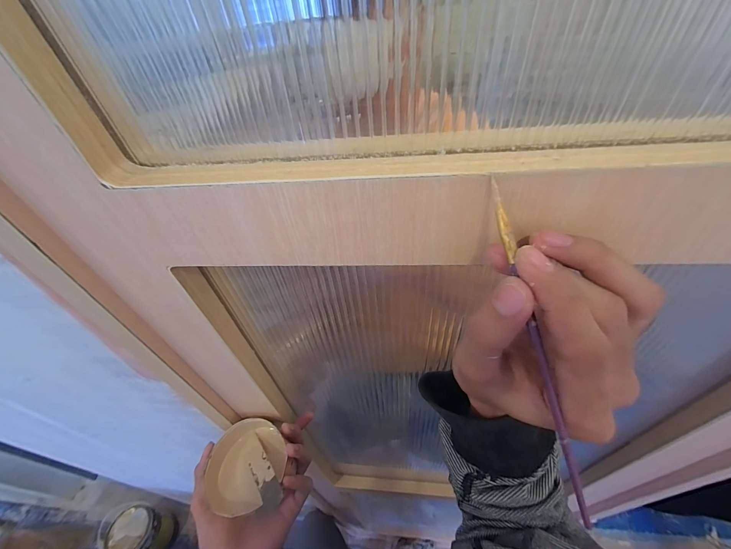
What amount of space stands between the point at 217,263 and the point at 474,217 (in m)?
0.140

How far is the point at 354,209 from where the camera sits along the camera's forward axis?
0.466 feet

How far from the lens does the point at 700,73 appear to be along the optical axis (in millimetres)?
770

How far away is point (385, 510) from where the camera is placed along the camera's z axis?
1187mm

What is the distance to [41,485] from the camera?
3.924ft

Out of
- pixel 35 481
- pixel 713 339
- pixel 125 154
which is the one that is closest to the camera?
pixel 125 154

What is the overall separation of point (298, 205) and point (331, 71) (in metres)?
0.607

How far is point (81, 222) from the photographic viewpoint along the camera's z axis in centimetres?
16.4

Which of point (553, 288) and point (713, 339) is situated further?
point (713, 339)

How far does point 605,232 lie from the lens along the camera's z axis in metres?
0.138

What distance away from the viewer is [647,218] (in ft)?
0.434

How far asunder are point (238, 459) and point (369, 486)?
1.158 ft

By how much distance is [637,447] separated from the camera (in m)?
0.346

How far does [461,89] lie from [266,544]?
1.417m

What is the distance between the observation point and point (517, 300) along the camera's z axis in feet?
0.395

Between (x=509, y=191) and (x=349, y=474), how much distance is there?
64.0 centimetres

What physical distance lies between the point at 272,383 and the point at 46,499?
5.543ft

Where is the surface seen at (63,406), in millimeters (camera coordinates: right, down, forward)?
(-410, 180, 418)

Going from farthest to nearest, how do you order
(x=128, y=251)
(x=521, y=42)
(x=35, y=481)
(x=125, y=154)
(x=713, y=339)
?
(x=35, y=481)
(x=521, y=42)
(x=713, y=339)
(x=128, y=251)
(x=125, y=154)

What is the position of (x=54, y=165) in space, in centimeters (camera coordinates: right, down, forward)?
(-14.1, -4.9, 13.9)

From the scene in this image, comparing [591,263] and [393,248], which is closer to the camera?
[591,263]

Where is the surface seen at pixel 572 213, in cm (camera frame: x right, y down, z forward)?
(8.9, -2.6, 13.3)

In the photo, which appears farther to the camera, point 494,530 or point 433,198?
point 494,530
